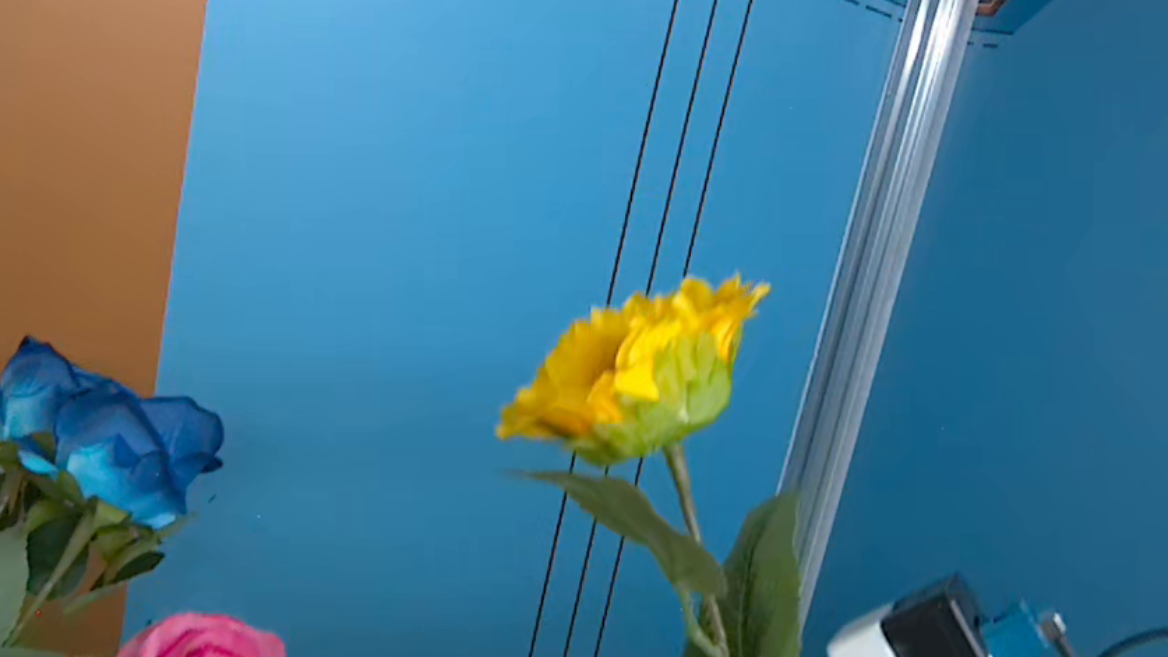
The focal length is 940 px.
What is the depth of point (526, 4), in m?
0.626
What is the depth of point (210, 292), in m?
0.564
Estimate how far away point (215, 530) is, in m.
0.607
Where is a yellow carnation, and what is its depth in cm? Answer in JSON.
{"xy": [634, 380], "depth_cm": 29.2}
